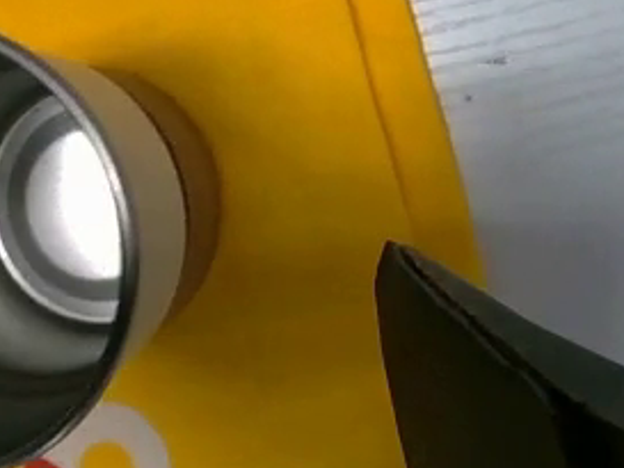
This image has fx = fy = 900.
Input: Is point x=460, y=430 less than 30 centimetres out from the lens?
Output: Yes
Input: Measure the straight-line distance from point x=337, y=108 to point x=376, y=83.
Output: Approximately 1.0 centimetres
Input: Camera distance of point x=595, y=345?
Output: Approximately 20.9 centimetres
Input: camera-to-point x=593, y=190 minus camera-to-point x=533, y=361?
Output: Approximately 10.6 centimetres
